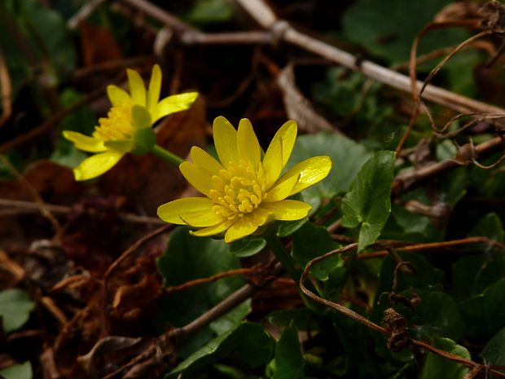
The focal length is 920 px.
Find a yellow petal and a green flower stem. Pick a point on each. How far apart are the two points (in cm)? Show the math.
Yellow petal: at (190, 212), depth: about 15.9 cm
Green flower stem: at (283, 257), depth: about 16.3 cm
Gap across the image: about 1.8 cm
Depth gap = 16.3 - 15.9 = 0.4 cm
Distance = sqrt(gap across the image^2 + depth gap^2) = sqrt(1.8^2 + 0.4^2) = 1.8 cm
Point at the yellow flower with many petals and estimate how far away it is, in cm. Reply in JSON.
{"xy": [244, 183], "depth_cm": 16.1}
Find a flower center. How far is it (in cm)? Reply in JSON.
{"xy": [237, 190], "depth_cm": 16.1}
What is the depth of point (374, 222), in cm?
16.4
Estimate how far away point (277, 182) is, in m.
0.160
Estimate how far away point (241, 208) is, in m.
0.155
